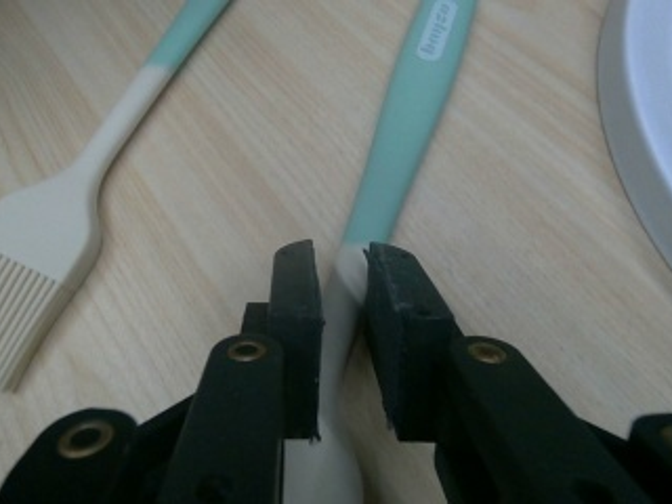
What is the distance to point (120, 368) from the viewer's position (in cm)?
10.7

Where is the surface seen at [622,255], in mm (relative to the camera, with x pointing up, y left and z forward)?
(-1, -72, 120)

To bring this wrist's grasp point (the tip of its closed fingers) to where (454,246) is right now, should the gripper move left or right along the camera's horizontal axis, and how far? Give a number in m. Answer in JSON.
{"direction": "right", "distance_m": 0.030}

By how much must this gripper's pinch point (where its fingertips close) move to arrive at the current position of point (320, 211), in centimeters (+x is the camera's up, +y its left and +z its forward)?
(1.7, 0.5, 1.0)

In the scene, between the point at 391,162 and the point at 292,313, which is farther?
the point at 391,162

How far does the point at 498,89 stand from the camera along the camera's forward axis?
0.14m

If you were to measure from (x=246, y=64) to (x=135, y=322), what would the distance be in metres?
0.08

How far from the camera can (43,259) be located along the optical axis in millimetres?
110

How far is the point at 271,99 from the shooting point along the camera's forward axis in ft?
0.44

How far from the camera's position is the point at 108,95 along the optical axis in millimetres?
135

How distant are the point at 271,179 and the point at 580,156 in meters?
0.09

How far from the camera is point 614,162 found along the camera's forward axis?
0.423 ft

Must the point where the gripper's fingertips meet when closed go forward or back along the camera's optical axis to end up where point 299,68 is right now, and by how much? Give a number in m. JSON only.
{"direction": "forward", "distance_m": 0.027}

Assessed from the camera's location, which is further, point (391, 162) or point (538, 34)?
point (538, 34)

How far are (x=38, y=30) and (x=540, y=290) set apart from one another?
0.569 ft

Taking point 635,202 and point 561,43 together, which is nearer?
point 635,202

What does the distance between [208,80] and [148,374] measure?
8.8 centimetres

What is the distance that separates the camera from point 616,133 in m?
0.13

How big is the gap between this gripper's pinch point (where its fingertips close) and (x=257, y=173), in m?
0.04

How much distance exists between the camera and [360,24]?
146 mm

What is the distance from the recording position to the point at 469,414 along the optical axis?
0.202 feet

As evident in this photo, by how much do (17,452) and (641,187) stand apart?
0.17 metres

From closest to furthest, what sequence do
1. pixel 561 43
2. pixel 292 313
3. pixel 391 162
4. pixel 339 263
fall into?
pixel 292 313, pixel 339 263, pixel 391 162, pixel 561 43

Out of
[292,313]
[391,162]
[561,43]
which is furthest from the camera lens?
[561,43]

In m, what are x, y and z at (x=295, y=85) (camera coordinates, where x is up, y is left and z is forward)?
(0.051, 0.013, 0.137)

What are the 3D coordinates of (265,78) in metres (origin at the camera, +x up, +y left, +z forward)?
(0.053, 0.022, 0.138)

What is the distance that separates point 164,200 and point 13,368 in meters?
0.06
